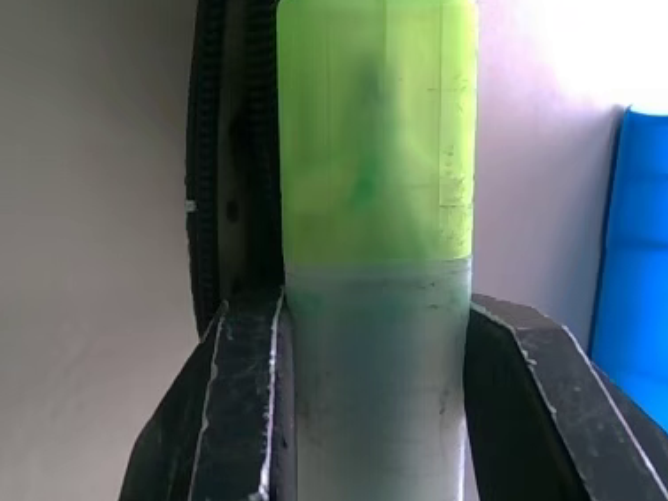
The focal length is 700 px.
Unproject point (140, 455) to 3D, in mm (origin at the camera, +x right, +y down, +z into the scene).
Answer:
(-18, 19, 63)

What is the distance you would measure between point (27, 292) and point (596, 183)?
33.8 centimetres

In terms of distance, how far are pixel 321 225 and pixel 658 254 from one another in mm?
355

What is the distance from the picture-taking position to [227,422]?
64mm

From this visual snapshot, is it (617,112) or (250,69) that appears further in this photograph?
(617,112)

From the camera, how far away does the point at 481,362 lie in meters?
0.088

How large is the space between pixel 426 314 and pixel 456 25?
1.40 inches

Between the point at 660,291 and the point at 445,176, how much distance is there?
348 millimetres

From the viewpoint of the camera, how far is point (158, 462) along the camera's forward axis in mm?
62

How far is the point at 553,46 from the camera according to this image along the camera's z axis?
1.097ft

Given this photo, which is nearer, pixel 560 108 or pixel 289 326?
pixel 289 326

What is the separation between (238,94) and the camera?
0.098 meters

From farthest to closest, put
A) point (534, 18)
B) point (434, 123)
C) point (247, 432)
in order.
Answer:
point (534, 18), point (434, 123), point (247, 432)

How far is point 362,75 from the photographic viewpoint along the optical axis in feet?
0.271

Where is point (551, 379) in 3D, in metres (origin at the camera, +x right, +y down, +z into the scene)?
(0.022, 0.013, 0.072)

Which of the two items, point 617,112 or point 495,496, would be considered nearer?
point 495,496

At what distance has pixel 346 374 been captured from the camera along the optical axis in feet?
0.293

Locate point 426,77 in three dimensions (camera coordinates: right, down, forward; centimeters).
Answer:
(1.1, -2.1, 8.3)

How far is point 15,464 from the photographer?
0.137 meters

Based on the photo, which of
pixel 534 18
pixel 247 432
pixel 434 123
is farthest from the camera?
pixel 534 18

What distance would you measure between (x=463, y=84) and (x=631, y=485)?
0.048 m

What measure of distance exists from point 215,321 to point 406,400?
2.6 centimetres

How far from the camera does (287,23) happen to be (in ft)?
0.274
